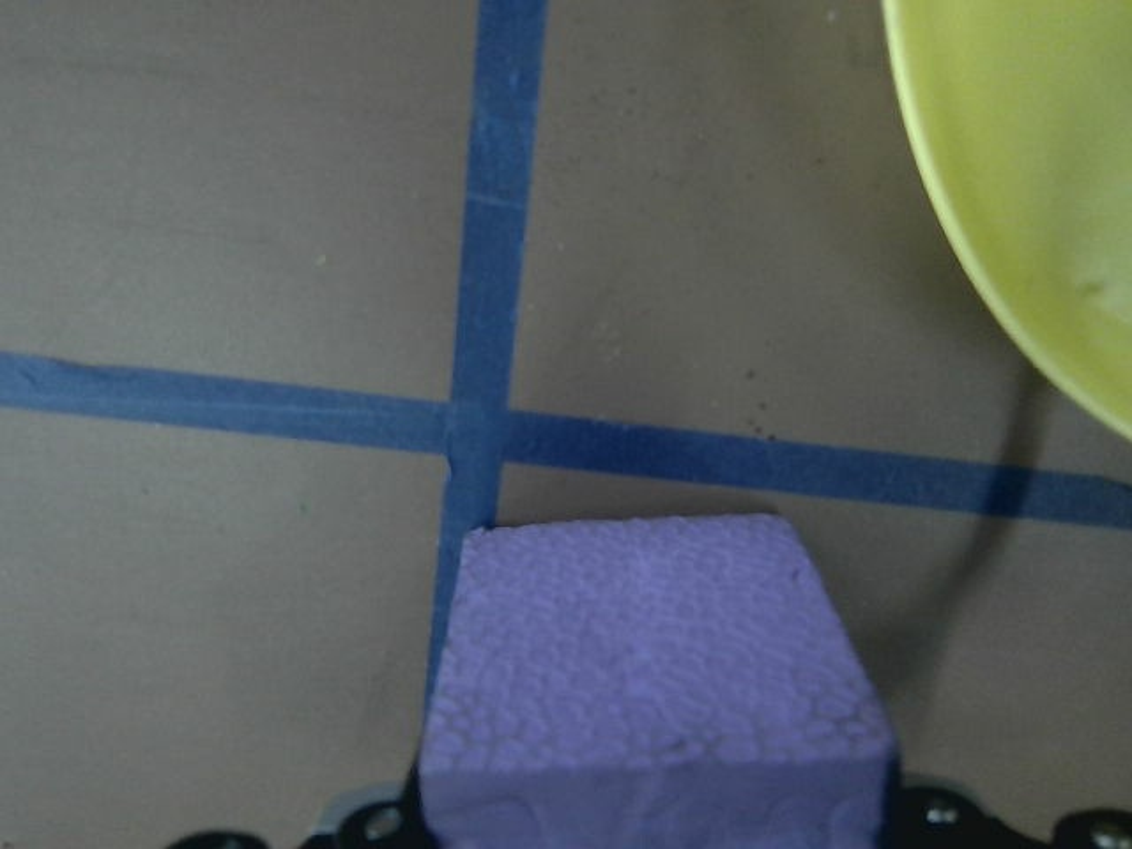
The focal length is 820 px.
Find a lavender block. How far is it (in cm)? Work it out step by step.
Location: (655, 685)
Endpoints: (437, 681), (867, 681)
Span in the image = 867 - 437 = 430 px
True span: about 6.2 cm
Depth = focal length * true span / span in the image = 820 * 6.2 / 430 = 11.8 cm
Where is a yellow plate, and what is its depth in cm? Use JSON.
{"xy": [1012, 87], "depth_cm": 12.6}
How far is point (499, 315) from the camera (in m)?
0.14
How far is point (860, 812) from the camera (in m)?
0.11
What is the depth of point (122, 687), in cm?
17.0
